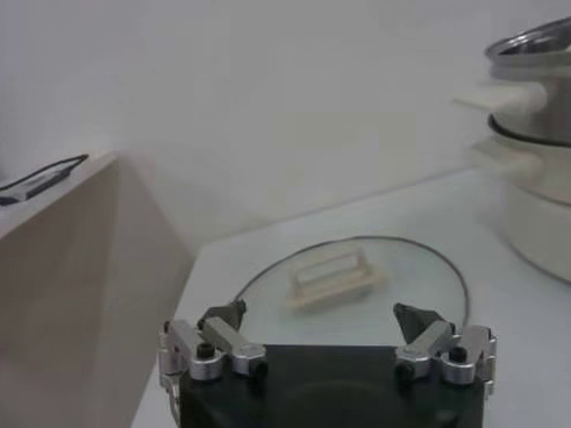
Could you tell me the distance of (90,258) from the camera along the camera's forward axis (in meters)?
0.720

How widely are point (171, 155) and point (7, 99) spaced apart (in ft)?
0.835

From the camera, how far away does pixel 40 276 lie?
0.731m

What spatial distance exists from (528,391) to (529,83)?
0.243 meters

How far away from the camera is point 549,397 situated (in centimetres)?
27.1

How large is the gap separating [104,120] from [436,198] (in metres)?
0.540

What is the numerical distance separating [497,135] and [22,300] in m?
0.842

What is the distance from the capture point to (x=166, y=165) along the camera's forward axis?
25.65 inches

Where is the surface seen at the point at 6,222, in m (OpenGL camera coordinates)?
(-0.276, -0.009, -0.391)

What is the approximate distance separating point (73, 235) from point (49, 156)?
0.144m

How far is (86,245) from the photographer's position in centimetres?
70.9

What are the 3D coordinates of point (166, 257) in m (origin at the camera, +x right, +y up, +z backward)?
(-0.219, -0.081, -0.722)

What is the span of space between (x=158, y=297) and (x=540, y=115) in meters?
0.685

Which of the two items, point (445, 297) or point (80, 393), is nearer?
point (445, 297)

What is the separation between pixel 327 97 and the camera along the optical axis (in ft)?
1.988

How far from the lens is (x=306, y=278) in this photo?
42.2 cm

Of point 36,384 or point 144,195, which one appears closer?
point 144,195

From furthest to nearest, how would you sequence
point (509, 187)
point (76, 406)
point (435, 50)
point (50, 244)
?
1. point (76, 406)
2. point (50, 244)
3. point (435, 50)
4. point (509, 187)

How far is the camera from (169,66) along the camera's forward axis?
0.589 metres

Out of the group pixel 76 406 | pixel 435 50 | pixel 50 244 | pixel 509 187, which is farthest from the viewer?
pixel 76 406

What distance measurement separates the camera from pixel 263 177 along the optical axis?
25.98 inches

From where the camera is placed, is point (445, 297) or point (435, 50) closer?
point (445, 297)

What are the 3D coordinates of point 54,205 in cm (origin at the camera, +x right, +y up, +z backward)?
(-39.6, 1.5, -67.5)
